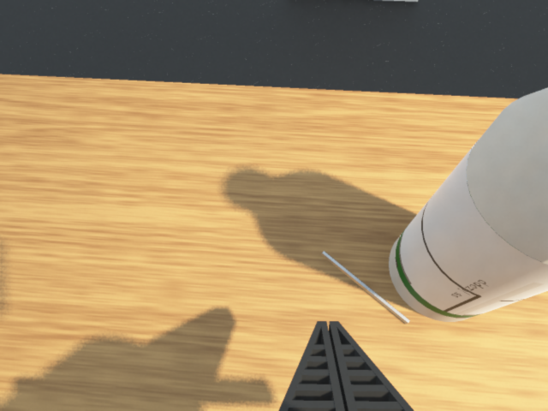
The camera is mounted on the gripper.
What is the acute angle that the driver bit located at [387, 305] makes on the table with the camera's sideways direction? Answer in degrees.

42

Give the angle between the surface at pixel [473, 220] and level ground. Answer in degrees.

90

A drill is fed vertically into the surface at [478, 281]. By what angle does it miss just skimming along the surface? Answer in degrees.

0

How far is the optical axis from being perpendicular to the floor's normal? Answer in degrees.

63

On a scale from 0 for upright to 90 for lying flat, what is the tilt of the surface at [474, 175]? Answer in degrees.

0

